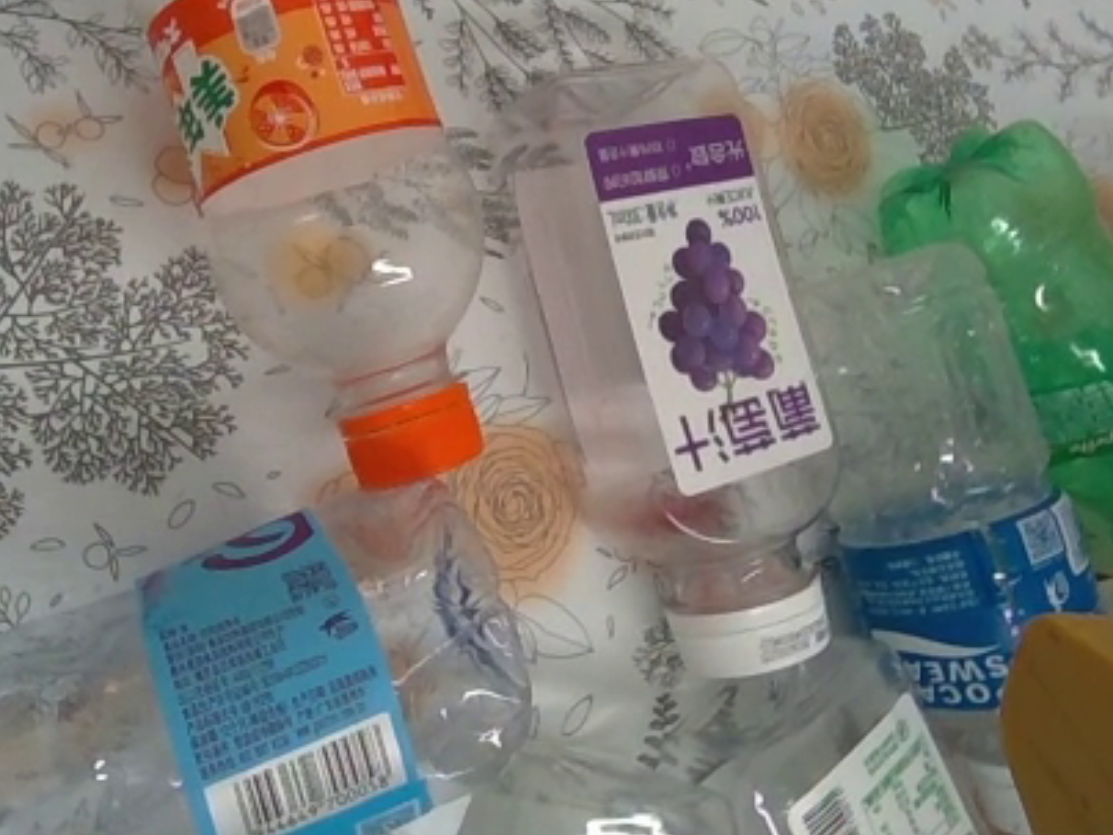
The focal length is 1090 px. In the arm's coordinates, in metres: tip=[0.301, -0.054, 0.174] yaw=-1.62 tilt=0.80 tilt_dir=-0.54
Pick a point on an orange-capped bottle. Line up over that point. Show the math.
Orange-capped bottle: at (298, 163)
Spot straight below the gripper: (198, 614)
Error right in the picture ≈ 0.018 m
Error up in the picture ≈ 0.087 m
Picture right, in the arm's axes = (cos(yaw), sin(yaw)) = (cos(-1.62), sin(-1.62)) = (-0.049, -0.999)
Picture up, in the arm's axes = (-sin(yaw), cos(yaw)) = (0.999, -0.049)
Move = error right × picture right + error up × picture up = 0.018 × (-0.049, -0.999) + 0.087 × (0.999, -0.049) = (0.086, -0.022) m
Target = tip + move = (0.301, -0.054) + (0.086, -0.022) = (0.387, -0.076) m
Length of the move = √(0.086² + (-0.022)²) = 0.089 m
Lined up before the move (within 0.02 m)? 0.089 ≥ 0.02, so no
